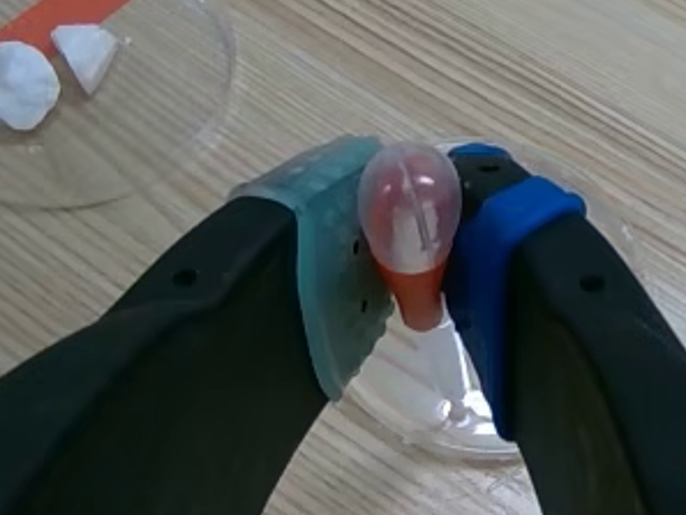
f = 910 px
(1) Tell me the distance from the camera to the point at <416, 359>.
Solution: 24.2 centimeters
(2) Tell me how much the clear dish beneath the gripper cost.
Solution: I can't tell what the dish cost from the photo.
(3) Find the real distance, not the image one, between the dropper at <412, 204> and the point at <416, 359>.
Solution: 15.0 centimeters
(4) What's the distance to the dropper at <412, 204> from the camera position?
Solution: 9.7 centimeters
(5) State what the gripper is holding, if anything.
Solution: The gripper is holding a small object with a clear rounded top and a red-orange lower part.
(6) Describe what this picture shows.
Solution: A black gripper with teal and blue fingertip covers holds a small clear and red-orange object above a clear round dish on a wood-grain surface, with another clear dish and two white pieces at the upper left.
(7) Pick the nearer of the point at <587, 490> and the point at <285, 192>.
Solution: the point at <587, 490>
